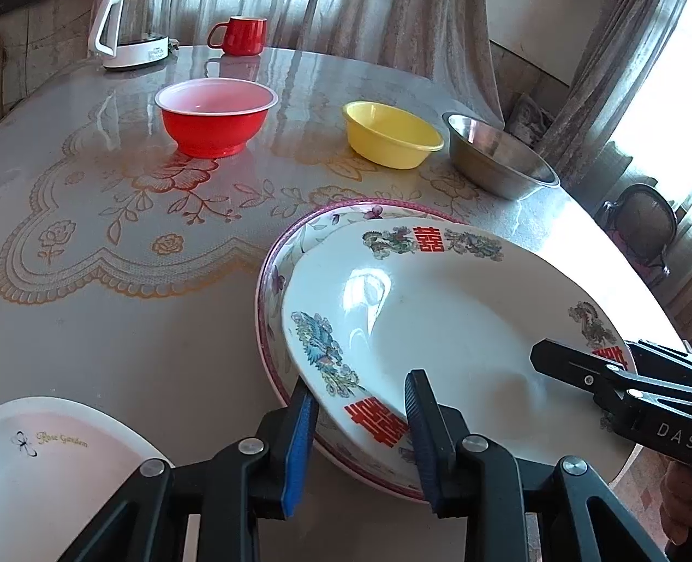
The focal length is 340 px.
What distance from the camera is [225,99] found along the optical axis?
292mm

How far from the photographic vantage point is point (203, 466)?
71mm

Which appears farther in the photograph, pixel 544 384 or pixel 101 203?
pixel 101 203

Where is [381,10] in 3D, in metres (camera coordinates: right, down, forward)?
(0.169, -1.418, 1.322)

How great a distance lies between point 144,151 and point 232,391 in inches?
9.72

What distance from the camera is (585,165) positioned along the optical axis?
177.6cm

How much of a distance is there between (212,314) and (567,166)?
2488 millimetres

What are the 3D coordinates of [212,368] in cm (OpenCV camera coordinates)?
(-6.7, 4.3, 15.3)

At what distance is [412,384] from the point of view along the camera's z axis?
10.5cm

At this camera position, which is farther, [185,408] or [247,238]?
[247,238]

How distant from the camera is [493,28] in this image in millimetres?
1693

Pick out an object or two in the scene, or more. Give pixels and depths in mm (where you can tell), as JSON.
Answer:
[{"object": "pink-rimmed plate", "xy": [276, 282], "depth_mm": 158}, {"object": "red bowl", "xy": [216, 129], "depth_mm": 238}, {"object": "steel bowl", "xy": [500, 167], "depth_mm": 323}, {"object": "red mug", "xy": [240, 36], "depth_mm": 524}, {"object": "kettle", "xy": [134, 28]}, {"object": "yellow bowl", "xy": [391, 137]}]

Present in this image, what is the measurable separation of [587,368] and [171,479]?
0.179 metres

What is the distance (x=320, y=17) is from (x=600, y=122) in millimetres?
1894

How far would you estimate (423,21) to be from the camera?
133.7 cm

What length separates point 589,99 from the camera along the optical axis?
5.189ft

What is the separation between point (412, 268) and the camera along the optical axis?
19.8 centimetres

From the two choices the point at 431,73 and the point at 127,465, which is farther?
the point at 431,73
